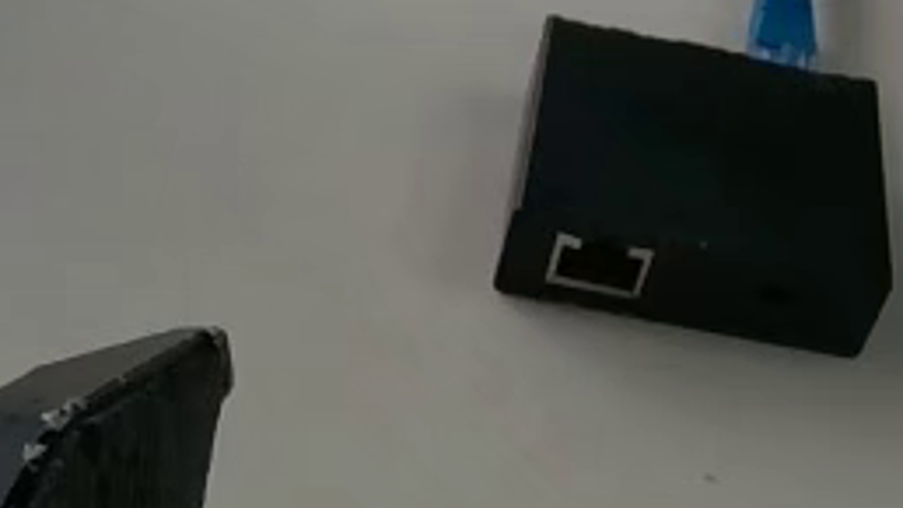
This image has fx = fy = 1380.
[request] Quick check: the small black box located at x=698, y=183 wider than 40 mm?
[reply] yes
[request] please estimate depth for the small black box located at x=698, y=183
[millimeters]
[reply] around 209 mm
